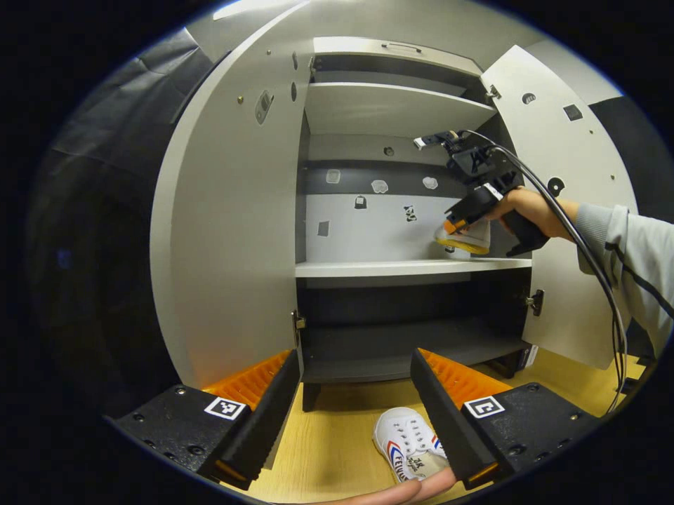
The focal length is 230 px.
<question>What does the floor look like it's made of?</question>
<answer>It looks like light, yellowish wood or a wood-effect material.</answer>
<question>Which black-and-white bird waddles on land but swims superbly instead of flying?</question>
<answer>A penguin</answer>
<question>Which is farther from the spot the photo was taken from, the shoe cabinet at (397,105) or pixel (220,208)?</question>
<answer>the shoe cabinet at (397,105)</answer>
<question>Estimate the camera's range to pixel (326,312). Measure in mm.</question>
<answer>about 569 millimetres</answer>
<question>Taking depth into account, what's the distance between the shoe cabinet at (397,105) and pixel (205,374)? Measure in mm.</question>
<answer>about 634 millimetres</answer>
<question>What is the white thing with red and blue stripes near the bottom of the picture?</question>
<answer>A sneaker</answer>
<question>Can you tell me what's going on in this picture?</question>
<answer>A pale cabinet stands with its doors wide open, and a hand holding a black gripper is reaching toward a shelf with a white and yellow shoe. A white shoe with red and blue stripes is near the bottom of the view, between the camera's own black and orange gripper jaws. Small stickers are dotted around the cabinet's doors and back panel.</answer>
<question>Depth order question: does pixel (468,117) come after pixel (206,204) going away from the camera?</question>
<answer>yes</answer>
